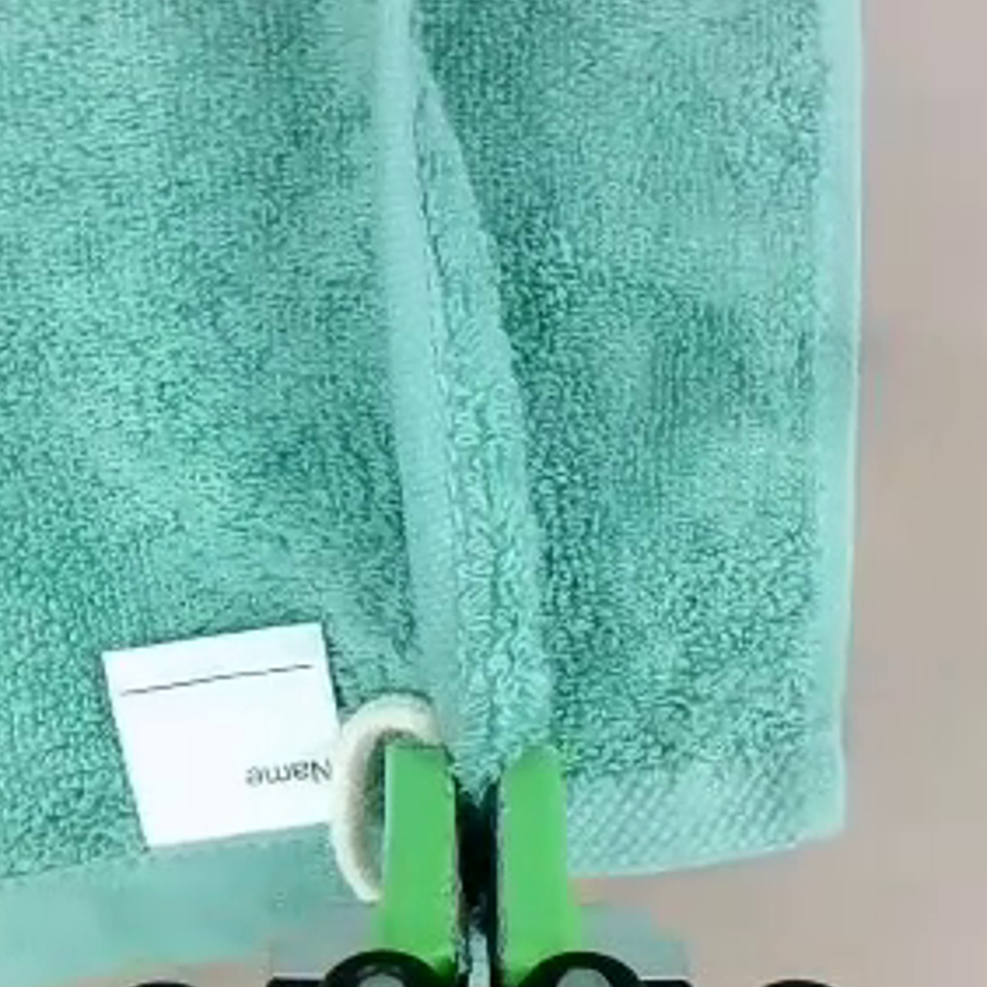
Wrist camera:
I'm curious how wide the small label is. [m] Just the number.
0.034
